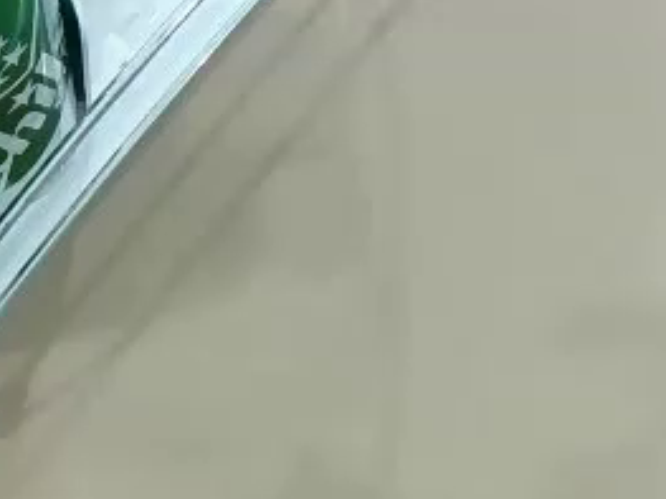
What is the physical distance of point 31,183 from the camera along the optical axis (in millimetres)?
237

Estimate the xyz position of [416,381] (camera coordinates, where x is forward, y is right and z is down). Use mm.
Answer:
(270, 25, 39)

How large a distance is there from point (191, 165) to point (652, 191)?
0.155 meters

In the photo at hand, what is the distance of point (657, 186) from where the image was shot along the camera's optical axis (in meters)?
0.300

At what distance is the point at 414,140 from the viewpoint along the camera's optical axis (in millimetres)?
286

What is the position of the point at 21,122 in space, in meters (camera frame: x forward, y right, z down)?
(0.194, -0.069, -0.029)

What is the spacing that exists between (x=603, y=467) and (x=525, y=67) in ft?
0.440

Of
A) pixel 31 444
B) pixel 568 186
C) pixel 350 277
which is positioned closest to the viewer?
pixel 31 444

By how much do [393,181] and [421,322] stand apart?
0.045 m

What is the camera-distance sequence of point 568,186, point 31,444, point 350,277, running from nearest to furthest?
point 31,444 → point 350,277 → point 568,186

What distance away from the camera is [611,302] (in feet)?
0.945

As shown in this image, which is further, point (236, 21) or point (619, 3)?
point (619, 3)

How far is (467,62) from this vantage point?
29.5cm

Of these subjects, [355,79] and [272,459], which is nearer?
[272,459]

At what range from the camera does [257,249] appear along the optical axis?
0.270 m

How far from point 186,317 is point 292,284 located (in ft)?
0.108

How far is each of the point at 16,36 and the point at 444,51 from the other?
6.61 inches

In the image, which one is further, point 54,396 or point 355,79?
point 355,79

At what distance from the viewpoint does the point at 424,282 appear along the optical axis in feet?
0.909

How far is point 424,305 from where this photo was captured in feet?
0.904

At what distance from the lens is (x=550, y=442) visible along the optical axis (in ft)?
0.902

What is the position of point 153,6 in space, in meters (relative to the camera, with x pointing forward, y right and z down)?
(0.274, -0.055, -0.076)

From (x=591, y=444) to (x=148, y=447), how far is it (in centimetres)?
13.8
